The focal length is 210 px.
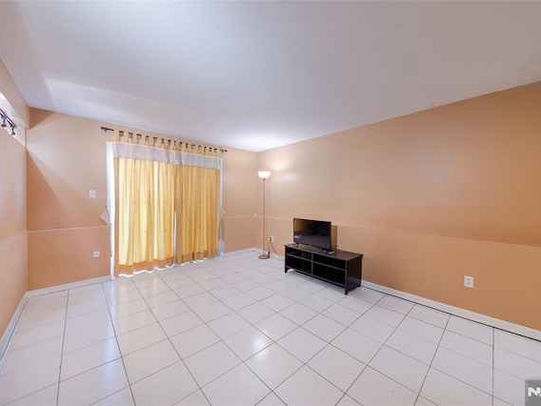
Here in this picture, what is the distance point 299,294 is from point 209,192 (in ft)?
9.06

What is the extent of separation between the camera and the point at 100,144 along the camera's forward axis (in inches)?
136

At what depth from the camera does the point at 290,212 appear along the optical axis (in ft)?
14.8

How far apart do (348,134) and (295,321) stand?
2877 millimetres

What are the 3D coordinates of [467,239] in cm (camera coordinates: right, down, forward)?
(225, 42, 229)

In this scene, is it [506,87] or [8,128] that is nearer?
[506,87]

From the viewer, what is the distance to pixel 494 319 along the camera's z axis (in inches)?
83.4

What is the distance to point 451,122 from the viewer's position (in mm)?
2441

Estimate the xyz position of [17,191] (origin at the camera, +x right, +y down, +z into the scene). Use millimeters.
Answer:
(-2879, -136, 2588)

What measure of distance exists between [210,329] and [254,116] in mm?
2692

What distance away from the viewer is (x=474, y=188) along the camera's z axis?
229 cm

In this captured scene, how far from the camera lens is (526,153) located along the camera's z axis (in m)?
2.01

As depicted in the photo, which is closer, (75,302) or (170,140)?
(75,302)

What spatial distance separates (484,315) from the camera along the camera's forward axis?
2179 mm

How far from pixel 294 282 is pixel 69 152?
3.85 metres

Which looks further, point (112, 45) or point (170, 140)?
point (170, 140)

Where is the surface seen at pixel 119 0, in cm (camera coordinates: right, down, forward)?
(-90, -121, 132)

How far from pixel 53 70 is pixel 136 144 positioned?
166 centimetres

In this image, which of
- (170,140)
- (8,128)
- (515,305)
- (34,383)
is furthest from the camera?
(170,140)

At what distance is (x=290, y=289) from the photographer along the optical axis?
3121 millimetres

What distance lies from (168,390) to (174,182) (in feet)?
10.8

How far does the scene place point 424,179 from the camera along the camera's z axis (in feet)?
8.70

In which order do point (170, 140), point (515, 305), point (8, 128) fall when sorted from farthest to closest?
point (170, 140), point (8, 128), point (515, 305)
